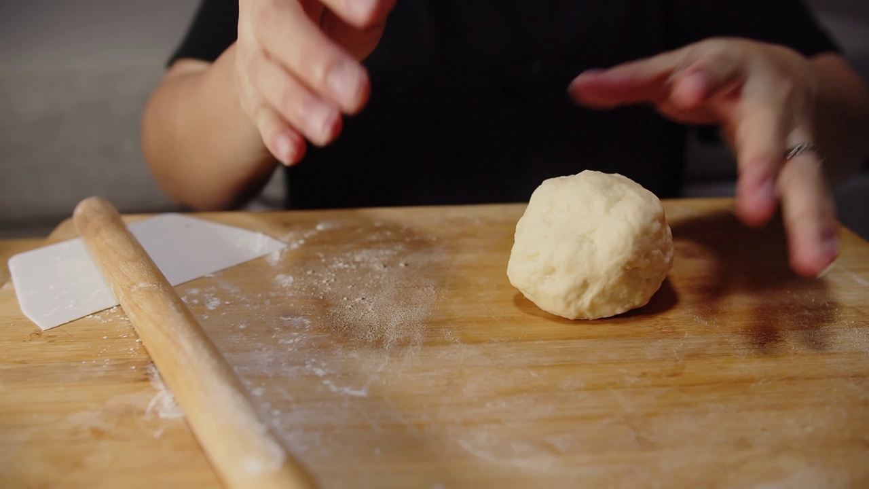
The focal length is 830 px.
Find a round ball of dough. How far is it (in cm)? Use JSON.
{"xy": [590, 247], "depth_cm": 35.2}
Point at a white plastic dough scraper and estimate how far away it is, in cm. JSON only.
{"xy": [160, 237], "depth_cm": 43.2}
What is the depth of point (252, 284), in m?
0.39
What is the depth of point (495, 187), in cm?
55.2
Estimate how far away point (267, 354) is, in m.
0.34
